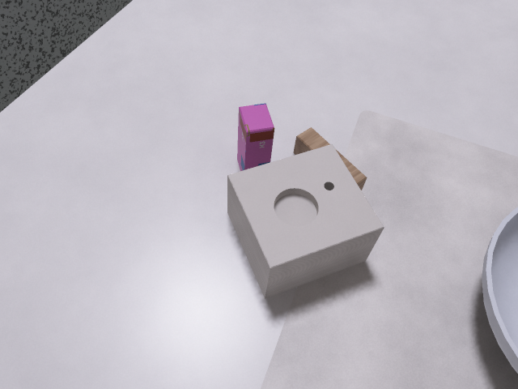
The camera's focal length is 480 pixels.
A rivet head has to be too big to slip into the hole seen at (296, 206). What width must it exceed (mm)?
28 mm.
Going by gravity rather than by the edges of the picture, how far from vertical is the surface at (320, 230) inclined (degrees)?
90 deg.
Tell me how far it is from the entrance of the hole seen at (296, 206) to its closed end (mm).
7 mm.
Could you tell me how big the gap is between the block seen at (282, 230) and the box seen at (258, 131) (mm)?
17 mm.
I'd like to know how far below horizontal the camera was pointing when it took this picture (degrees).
56 deg.
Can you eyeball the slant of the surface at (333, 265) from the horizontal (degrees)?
90 deg.
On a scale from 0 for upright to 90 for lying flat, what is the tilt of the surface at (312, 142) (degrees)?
89 deg.
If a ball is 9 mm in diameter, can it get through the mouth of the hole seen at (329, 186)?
No.
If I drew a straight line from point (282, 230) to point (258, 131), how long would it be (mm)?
71 mm.
